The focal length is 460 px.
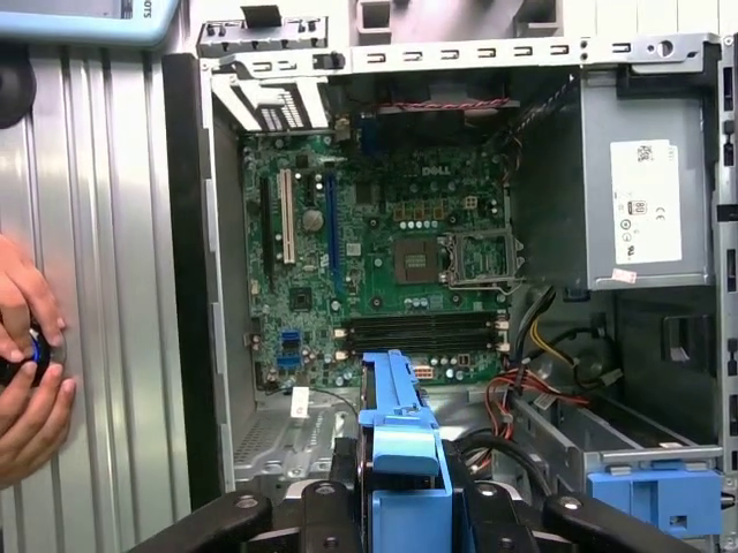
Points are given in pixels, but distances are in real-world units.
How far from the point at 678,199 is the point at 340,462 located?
0.279m

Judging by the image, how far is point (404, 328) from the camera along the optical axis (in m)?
0.428

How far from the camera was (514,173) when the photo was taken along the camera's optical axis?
419 mm

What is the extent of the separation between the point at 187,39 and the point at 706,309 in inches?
19.74

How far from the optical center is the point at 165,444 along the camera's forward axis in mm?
454

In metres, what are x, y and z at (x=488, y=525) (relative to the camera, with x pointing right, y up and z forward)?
(0.025, -0.052, 0.096)

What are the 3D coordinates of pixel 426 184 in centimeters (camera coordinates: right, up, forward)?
(5.3, 9.1, 42.7)

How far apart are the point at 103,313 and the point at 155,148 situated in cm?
17.2

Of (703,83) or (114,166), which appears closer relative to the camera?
(703,83)

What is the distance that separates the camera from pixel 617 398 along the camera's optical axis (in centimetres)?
43.1

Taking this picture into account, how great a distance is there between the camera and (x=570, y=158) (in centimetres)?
30.6

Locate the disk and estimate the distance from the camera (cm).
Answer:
[398, 444], 12.2 cm

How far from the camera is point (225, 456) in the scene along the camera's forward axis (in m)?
0.283

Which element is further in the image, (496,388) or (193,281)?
(496,388)

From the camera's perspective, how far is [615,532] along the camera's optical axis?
0.309 feet

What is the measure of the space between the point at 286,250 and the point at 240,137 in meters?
0.115

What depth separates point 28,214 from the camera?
443mm

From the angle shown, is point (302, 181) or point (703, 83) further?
point (302, 181)
